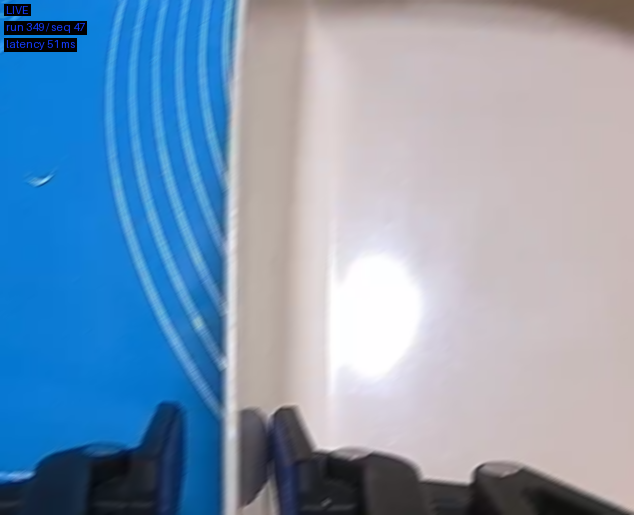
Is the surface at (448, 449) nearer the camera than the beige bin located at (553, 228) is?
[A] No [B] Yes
B
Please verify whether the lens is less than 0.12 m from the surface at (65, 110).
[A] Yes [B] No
B
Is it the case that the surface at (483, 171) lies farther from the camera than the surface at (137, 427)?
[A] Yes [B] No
A
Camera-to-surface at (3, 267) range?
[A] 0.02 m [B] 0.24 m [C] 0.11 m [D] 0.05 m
B
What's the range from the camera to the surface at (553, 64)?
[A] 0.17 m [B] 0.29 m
B
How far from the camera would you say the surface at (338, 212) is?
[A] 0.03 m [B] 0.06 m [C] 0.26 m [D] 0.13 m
C
